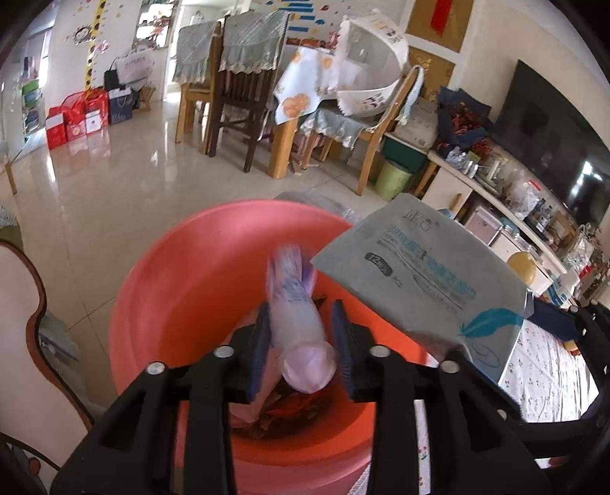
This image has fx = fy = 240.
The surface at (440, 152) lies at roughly 114.7 cm from the camera.
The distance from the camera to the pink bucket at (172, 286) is 16.6 cm.
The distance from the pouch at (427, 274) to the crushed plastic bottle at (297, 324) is 7.7 cm.
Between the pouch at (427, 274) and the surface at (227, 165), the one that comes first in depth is the pouch at (427, 274).
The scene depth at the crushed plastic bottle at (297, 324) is 10.8 cm.
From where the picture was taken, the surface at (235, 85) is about 102.1 cm away.
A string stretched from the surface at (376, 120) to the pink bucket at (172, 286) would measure 133.5 cm.
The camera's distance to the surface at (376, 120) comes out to 113.1 cm.
